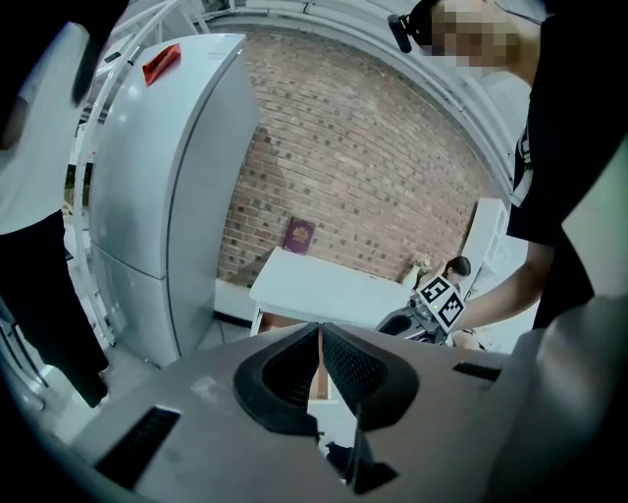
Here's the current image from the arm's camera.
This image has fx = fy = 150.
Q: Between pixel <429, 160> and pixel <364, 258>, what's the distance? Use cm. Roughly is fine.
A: 100 centimetres or so.
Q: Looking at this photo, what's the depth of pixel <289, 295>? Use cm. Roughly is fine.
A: Close to 50 centimetres.
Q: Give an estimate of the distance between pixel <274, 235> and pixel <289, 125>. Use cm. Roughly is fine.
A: 72 centimetres
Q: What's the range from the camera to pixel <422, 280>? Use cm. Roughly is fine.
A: 110 centimetres.
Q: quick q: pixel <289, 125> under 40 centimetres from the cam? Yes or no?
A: No
